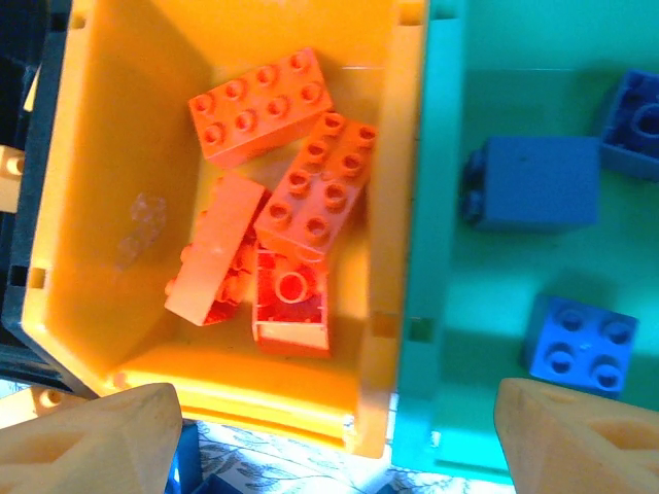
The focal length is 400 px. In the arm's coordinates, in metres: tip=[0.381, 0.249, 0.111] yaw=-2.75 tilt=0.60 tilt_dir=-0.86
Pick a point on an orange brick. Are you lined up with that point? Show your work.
Orange brick: pixel (266, 108)
Going straight down, the gripper lands at: (350, 383)
Offset right in the picture: about -0.042 m
Offset up in the picture: about 0.107 m
Picture right, in the arm's axes = (cos(yaw), sin(yaw)) = (cos(-2.75), sin(-2.75)) = (-0.924, -0.382)
Picture up, in the arm's axes = (-sin(yaw), cos(yaw)) = (0.382, -0.924)
Move = offset right * picture right + offset up * picture up = -0.042 * (-0.924, -0.382) + 0.107 * (0.382, -0.924) = (0.080, -0.083) m
Goal = tip + move = (0.381, 0.249) + (0.080, -0.083) = (0.461, 0.166) m
Distance to move = sqrt(0.080^2 + (-0.083)^2) = 0.115 m
Lined up (within 0.02 m)? 0.115 >= 0.02, so no
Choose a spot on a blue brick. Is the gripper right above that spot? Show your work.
Blue brick: pixel (578, 347)
Going straight down, the gripper lands at: (350, 383)
Offset right in the picture: about 0.077 m
Offset up in the picture: about 0.003 m
Picture right, in the arm's axes = (cos(yaw), sin(yaw)) = (cos(-2.75), sin(-2.75)) = (-0.924, -0.382)
Picture up, in the arm's axes = (-sin(yaw), cos(yaw)) = (0.382, -0.924)
Move = offset right * picture right + offset up * picture up = 0.077 * (-0.924, -0.382) + 0.003 * (0.382, -0.924) = (-0.070, -0.032) m
Goal = tip + move = (0.381, 0.249) + (-0.070, -0.032) = (0.311, 0.217) m
Distance to move = sqrt((-0.070)^2 + (-0.032)^2) = 0.077 m
Lined up (within 0.02 m)? 0.077 >= 0.02, so no
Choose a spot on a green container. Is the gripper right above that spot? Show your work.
Green container: pixel (518, 67)
Going straight down, the gripper lands at: (350, 383)
Offset right in the picture: about 0.067 m
Offset up in the picture: about 0.123 m
Picture right, in the arm's axes = (cos(yaw), sin(yaw)) = (cos(-2.75), sin(-2.75)) = (-0.924, -0.382)
Picture up, in the arm's axes = (-sin(yaw), cos(yaw)) = (0.382, -0.924)
Move = offset right * picture right + offset up * picture up = 0.067 * (-0.924, -0.382) + 0.123 * (0.382, -0.924) = (-0.015, -0.139) m
Goal = tip + move = (0.381, 0.249) + (-0.015, -0.139) = (0.366, 0.110) m
Distance to move = sqrt((-0.015)^2 + (-0.139)^2) = 0.140 m
Lined up (within 0.02 m)? 0.140 >= 0.02, so no
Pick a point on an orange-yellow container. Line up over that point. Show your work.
Orange-yellow container: pixel (140, 56)
Going straight down, the gripper lands at: (350, 383)
Offset right in the picture: about -0.084 m
Offset up in the picture: about 0.120 m
Picture right, in the arm's axes = (cos(yaw), sin(yaw)) = (cos(-2.75), sin(-2.75)) = (-0.924, -0.382)
Picture up, in the arm's axes = (-sin(yaw), cos(yaw)) = (0.382, -0.924)
Move = offset right * picture right + offset up * picture up = -0.084 * (-0.924, -0.382) + 0.120 * (0.382, -0.924) = (0.123, -0.079) m
Goal = tip + move = (0.381, 0.249) + (0.123, -0.079) = (0.504, 0.170) m
Distance to move = sqrt(0.123^2 + (-0.079)^2) = 0.146 m
Already lined up (within 0.02 m)? 0.146 >= 0.02, so no
